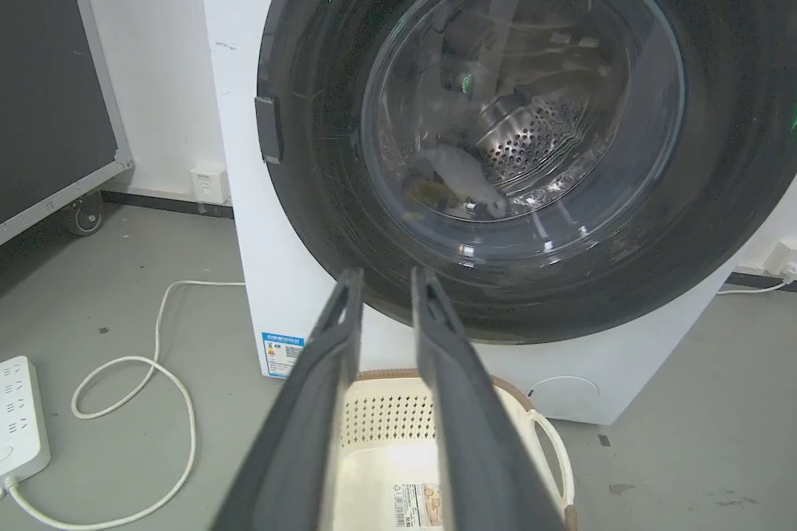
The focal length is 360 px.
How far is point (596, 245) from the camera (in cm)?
38.7
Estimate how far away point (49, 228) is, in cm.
101.7
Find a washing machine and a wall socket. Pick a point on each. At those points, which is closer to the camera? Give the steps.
Washing machine: at (540, 146), depth ≈ 39.4 cm
Wall socket: at (789, 253), depth ≈ 92.7 cm
Comparison: 39.4 < 92.7
Closer: washing machine
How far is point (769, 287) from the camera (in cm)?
99.8
